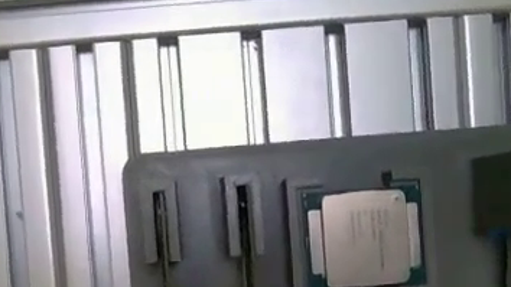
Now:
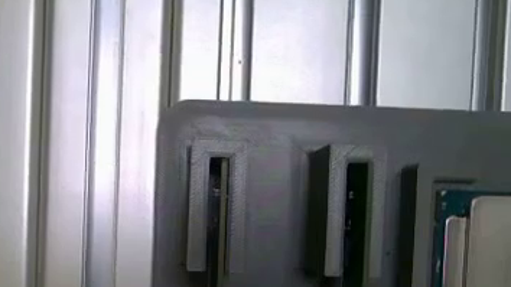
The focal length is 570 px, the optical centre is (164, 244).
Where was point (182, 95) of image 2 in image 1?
[142, 149]
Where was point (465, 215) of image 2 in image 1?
[319, 208]
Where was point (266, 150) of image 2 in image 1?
[195, 180]
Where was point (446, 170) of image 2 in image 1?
[302, 181]
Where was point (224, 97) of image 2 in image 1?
[170, 146]
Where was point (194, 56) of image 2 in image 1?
[145, 122]
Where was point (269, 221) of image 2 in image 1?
[202, 224]
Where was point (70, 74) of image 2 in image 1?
[67, 142]
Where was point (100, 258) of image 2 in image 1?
[99, 259]
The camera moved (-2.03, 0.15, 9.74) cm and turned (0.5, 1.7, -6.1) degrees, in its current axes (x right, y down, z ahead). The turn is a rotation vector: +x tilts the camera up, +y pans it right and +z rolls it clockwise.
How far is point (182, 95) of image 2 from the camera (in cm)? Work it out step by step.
In image 1: (142, 149)
Lens distortion: small
Without the rotation = (142, 149) rotated by (-0.5, -1.7, 6.1) degrees = (135, 151)
Parallax in y = 151 − 95 = 56 px
Pixels from centre = 151 − 244 = -93 px
Depth = (focal length × move down − pixels from centre × move ahead) / parallax = (570 × 0.15 − (-93) × 9.74) / 56 = (85.5 − (-905.82)) / 56 = 991.32 / 56 = 17.7 cm
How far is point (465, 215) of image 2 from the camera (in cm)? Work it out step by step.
In image 1: (319, 208)
Lens distortion: small
Without the rotation = (319, 208) rotated by (-0.5, -1.7, 6.1) degrees = (304, 229)
Parallax in x = 304 − 465 = -161 px
Pixels from centre = 304 − 164 = 140 px
Depth = (focal length × move right − pixels from centre × move ahead) / parallax = (570 × (-2.03) − 140 × 9.74) / (-161) = (-1157.1 − 1363.6) / (-161) = -2520.7 / (-161) = 15.7 cm
